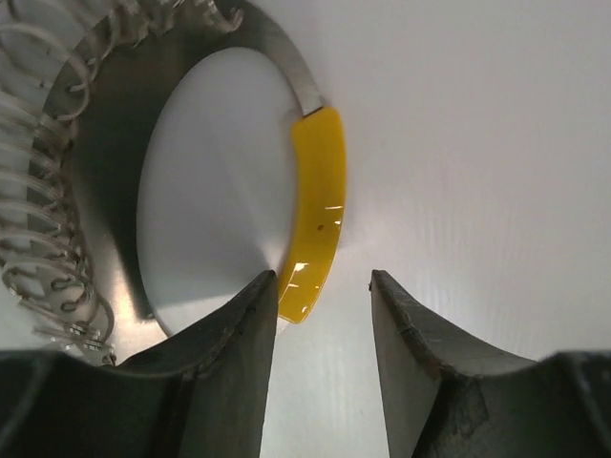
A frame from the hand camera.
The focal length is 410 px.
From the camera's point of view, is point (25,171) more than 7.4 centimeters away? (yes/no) yes
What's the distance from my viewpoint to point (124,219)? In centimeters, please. 12.5 centimeters
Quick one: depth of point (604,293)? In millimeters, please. 259 millimeters
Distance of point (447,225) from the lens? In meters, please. 0.177 meters
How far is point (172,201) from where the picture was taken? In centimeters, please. 12.7 centimeters
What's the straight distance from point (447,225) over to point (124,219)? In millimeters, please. 127 millimeters
